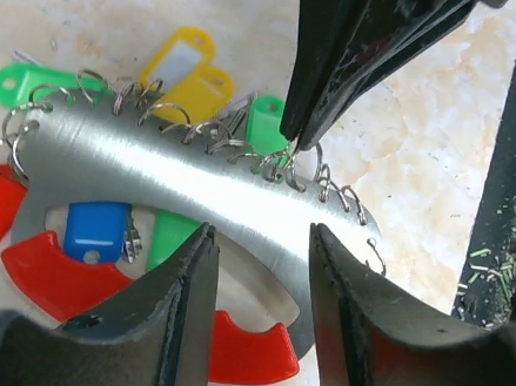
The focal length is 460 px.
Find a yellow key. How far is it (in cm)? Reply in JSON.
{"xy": [188, 49], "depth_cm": 22.6}
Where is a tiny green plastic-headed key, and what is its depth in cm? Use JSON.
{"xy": [173, 229], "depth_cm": 18.3}
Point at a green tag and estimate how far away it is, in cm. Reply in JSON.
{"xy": [18, 79], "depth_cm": 19.5}
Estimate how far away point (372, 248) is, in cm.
18.3
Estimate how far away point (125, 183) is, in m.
0.177
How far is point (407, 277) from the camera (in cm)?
21.2
